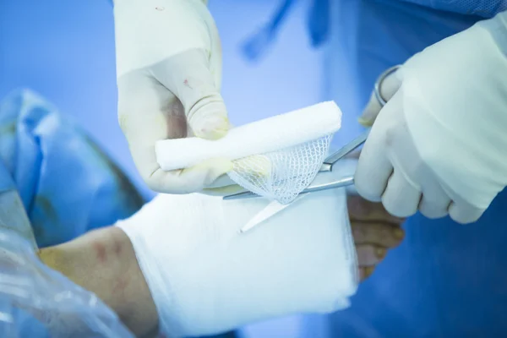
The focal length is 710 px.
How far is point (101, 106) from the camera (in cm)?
53.8
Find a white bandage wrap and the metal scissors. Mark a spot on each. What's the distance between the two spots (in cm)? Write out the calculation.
White bandage wrap: at (244, 262), depth ≈ 42.7 cm
Metal scissors: at (335, 155), depth ≈ 39.2 cm
Gap in the image plane ≈ 8.1 cm
Depth gap = 42.7 - 39.2 = 3.5 cm
Straight-line distance = √(gap in the image plane² + depth gap²) = √(8.1² + 3.5²) = 8.8 cm
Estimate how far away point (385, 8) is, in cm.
48.8
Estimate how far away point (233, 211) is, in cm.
42.2
